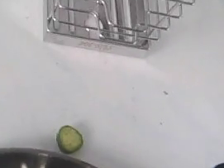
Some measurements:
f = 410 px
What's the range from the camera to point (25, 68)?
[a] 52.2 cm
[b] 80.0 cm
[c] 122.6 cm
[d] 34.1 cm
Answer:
d
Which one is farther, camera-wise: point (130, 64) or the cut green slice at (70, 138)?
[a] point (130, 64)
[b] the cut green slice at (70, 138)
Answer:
a
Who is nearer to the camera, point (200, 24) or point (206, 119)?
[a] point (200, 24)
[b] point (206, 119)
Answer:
b
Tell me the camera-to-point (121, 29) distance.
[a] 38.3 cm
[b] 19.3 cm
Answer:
a
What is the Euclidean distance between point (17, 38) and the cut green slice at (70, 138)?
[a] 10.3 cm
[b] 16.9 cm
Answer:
a
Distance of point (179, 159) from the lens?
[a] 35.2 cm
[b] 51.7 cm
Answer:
a
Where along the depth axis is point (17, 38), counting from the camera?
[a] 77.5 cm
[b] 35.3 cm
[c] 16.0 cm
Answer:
b
